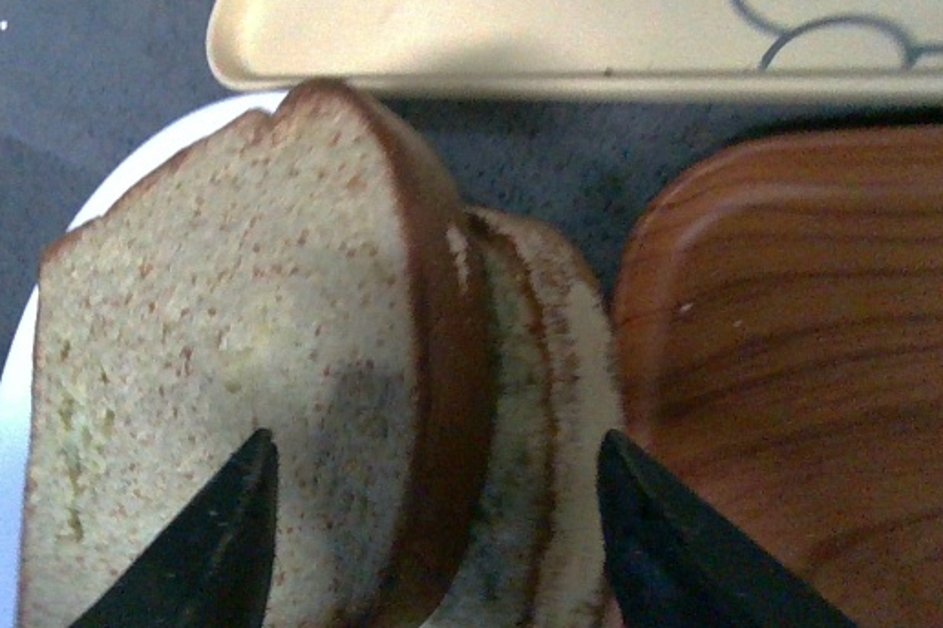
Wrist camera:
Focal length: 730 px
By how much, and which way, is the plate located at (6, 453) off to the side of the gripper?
14.0cm left

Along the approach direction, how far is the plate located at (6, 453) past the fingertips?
approximately 11.8cm

